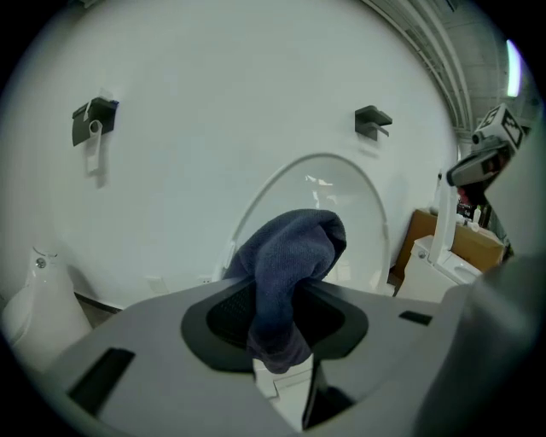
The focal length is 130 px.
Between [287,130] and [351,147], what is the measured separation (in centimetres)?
29.1

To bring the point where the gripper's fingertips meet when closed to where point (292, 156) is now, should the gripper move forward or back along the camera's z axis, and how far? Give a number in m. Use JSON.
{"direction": "forward", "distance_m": 0.303}

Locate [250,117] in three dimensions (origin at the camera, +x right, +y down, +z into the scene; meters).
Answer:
(-0.067, -0.312, 0.342)

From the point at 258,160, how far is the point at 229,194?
0.14 meters

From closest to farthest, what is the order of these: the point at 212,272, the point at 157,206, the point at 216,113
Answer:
1. the point at 216,113
2. the point at 157,206
3. the point at 212,272

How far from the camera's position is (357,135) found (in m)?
0.45

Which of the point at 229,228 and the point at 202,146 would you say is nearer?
the point at 202,146

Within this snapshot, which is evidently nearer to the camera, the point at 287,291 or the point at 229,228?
the point at 287,291

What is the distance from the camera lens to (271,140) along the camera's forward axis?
381 millimetres

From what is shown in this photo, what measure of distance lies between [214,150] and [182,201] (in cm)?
19.4

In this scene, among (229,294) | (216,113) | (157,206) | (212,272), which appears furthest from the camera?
(212,272)

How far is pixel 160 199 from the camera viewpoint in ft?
1.14

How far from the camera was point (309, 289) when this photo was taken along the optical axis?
0.08 metres

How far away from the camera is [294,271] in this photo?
0.08 m

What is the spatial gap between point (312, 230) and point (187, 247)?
1.585ft

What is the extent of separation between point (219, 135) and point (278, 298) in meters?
0.43

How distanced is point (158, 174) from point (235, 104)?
0.33 metres

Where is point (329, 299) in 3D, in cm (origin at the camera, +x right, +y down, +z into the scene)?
(3.3, 4.7, 6.2)

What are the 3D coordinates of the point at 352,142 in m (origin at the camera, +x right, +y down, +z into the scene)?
(0.345, -0.315, 0.451)

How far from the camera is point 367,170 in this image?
511 millimetres

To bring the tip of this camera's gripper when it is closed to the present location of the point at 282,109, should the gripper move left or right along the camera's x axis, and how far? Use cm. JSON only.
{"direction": "right", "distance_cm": 2.9}

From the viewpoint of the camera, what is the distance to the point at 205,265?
1.502 feet

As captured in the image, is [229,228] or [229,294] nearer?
[229,294]

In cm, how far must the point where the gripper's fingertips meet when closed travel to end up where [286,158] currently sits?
39.4

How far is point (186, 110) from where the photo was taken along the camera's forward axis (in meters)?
0.28

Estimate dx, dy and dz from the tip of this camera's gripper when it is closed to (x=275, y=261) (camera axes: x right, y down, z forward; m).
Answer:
(-0.005, -0.022, -0.023)

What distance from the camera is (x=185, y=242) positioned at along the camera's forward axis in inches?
16.31
